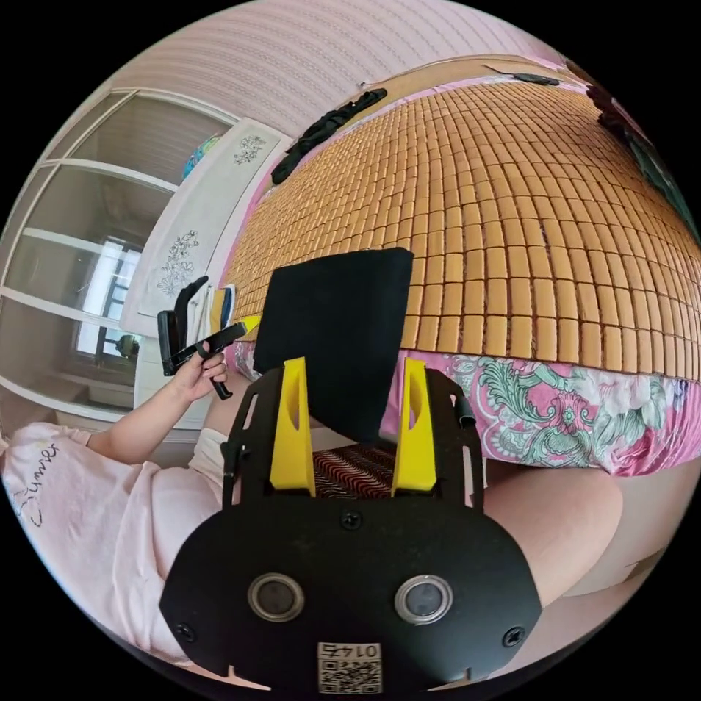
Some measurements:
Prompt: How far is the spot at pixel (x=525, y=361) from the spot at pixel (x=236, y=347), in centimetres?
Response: roughly 66.4 centimetres

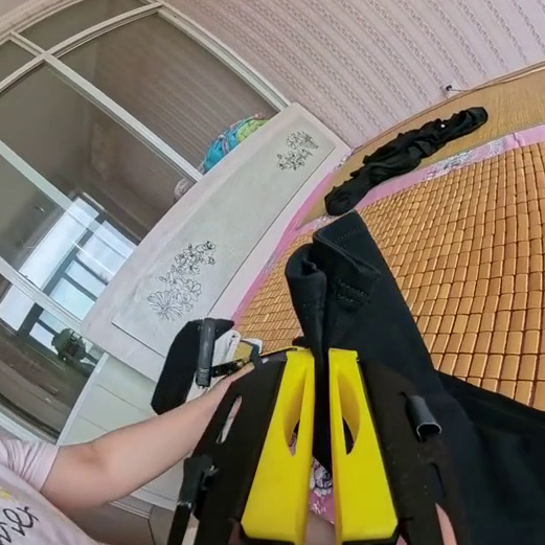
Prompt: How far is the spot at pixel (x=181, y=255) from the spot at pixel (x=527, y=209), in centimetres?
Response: roughly 125.5 centimetres

